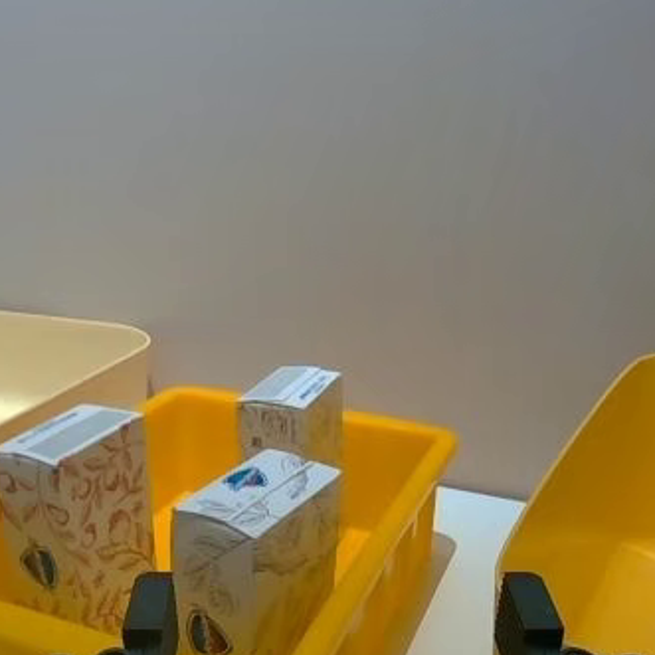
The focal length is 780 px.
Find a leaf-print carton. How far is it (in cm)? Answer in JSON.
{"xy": [72, 477], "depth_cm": 30.7}
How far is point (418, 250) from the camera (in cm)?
48.2
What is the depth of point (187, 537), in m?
0.26
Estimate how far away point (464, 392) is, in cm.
50.5
